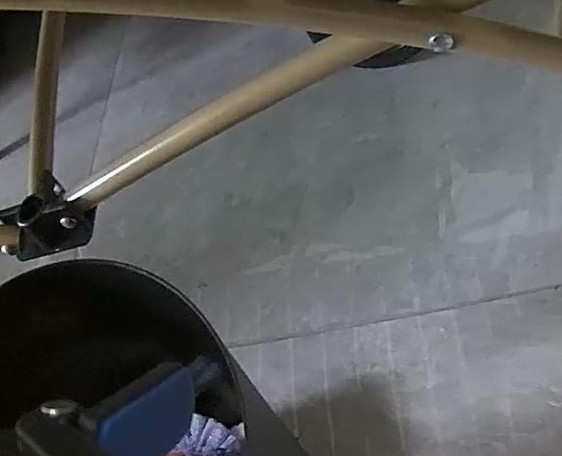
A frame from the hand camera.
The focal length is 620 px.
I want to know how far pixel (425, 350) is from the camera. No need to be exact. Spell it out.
fifty-four centimetres

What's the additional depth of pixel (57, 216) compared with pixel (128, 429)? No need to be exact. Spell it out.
nineteen centimetres

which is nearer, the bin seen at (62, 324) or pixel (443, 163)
the bin seen at (62, 324)

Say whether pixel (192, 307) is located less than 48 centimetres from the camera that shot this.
yes

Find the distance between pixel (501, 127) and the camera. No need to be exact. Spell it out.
sixty-seven centimetres

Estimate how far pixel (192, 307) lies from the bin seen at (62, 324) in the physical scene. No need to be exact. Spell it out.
thirteen centimetres

